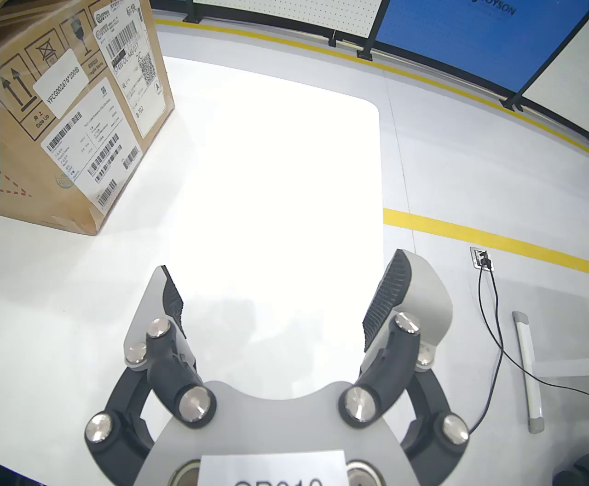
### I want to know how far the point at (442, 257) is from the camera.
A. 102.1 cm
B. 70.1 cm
A. 102.1 cm

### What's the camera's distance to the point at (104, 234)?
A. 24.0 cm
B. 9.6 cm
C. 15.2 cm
A. 24.0 cm

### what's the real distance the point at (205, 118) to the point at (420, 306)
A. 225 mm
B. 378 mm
B. 378 mm

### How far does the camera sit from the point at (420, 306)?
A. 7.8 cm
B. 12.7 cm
A. 7.8 cm

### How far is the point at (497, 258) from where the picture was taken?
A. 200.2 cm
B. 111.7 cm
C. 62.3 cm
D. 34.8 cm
B. 111.7 cm

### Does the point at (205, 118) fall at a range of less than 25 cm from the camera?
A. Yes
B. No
B. No

